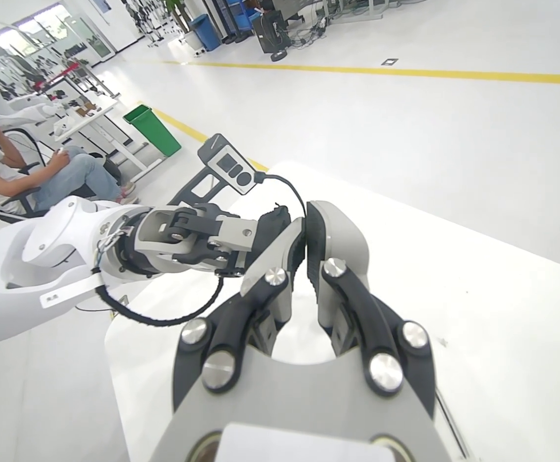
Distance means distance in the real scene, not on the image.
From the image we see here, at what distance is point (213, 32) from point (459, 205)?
5825mm

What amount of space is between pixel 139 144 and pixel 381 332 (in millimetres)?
3832

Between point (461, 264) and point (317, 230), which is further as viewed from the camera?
point (461, 264)

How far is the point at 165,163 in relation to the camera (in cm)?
255.8

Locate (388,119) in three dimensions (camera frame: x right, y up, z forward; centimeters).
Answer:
(83.3, 84.9, 151.5)

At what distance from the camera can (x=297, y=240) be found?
109 mm

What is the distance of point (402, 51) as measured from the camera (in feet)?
6.279

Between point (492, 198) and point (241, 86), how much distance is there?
3203mm

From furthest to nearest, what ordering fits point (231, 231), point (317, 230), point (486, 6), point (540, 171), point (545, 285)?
point (486, 6) → point (540, 171) → point (545, 285) → point (231, 231) → point (317, 230)

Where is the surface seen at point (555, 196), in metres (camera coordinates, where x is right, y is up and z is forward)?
(1.242, 0.157, 0.840)

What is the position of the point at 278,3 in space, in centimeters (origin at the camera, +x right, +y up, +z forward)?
(-1.5, 335.4, 300.3)

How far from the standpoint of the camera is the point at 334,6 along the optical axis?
10.250 feet

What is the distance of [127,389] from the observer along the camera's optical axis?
444 millimetres

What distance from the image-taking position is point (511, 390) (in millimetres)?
234

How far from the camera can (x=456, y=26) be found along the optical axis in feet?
5.793

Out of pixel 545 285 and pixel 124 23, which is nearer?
pixel 545 285

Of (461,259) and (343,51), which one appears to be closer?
(461,259)

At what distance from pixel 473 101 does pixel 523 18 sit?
1180mm

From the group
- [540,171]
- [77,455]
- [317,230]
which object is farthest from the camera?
[77,455]

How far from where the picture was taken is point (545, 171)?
0.899 meters

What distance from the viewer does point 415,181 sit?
1.176 m

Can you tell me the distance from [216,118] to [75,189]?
1567mm

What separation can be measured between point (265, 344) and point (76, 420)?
187.7 centimetres
